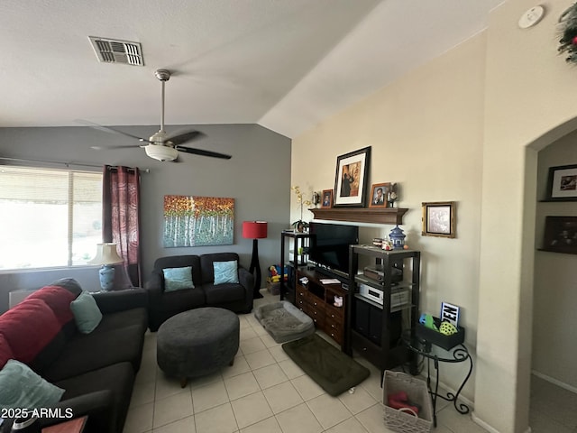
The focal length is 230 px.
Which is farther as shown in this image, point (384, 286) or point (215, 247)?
point (215, 247)

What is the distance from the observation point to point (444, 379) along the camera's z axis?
6.95 ft

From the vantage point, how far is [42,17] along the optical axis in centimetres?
147

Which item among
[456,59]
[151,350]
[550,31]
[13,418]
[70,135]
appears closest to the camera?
[13,418]

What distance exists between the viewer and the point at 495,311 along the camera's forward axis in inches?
65.0

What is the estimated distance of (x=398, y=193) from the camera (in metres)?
2.53

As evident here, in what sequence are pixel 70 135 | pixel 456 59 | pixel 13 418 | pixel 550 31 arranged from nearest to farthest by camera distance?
pixel 13 418 → pixel 550 31 → pixel 456 59 → pixel 70 135

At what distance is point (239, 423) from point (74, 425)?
105cm

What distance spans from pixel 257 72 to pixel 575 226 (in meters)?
3.33

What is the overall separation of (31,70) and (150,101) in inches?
40.2

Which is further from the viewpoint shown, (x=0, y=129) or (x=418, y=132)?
(x=0, y=129)

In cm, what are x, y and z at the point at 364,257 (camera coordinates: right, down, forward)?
(98, 53, 297)

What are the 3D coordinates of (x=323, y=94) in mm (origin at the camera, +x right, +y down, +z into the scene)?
(466, -1642, 3098)

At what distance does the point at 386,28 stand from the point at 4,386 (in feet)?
11.1

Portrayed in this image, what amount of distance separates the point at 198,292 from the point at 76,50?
2832 mm

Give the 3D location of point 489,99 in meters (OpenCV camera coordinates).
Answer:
(1.47, -0.85, 1.68)

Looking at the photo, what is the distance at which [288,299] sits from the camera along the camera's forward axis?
3984 millimetres

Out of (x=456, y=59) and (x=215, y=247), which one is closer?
(x=456, y=59)

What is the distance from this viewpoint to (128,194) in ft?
11.5

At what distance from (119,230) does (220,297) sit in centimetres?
182

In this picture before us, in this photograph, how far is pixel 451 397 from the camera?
1.99 meters

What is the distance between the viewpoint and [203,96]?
2953mm

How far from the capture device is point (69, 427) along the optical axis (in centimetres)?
114
